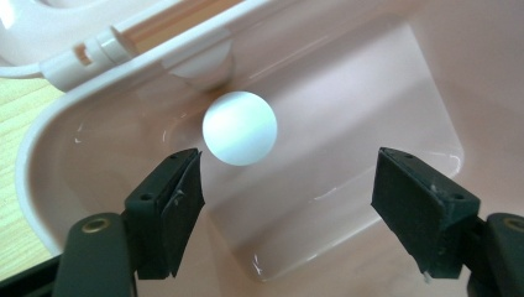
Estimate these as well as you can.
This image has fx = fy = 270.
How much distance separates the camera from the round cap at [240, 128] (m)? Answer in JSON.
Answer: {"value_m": 0.142}
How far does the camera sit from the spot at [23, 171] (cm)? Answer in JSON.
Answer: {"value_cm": 6.9}
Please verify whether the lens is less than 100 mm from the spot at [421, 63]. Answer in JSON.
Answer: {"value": false}
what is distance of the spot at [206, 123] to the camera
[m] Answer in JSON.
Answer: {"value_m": 0.141}
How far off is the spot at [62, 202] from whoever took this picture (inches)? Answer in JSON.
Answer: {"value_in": 3.2}
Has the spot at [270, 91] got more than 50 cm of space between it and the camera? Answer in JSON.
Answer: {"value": false}
